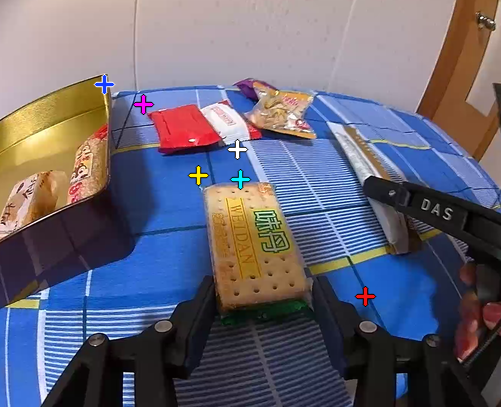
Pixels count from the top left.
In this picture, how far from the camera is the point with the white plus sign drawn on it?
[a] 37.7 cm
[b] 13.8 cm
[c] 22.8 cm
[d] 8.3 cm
[c]
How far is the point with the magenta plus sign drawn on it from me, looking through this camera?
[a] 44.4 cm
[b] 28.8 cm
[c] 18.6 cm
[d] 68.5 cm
[b]
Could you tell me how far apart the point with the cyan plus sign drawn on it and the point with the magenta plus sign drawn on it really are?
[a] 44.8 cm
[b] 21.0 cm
[b]
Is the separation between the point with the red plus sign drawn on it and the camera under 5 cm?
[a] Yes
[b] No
[b]
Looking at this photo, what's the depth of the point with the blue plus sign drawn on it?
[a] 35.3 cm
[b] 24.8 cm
[b]
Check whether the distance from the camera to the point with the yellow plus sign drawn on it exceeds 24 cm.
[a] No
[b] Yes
[a]
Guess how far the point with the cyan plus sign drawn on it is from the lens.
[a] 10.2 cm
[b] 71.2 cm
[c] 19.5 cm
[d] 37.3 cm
[c]
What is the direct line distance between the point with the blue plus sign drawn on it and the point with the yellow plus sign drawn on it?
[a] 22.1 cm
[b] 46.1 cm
[a]
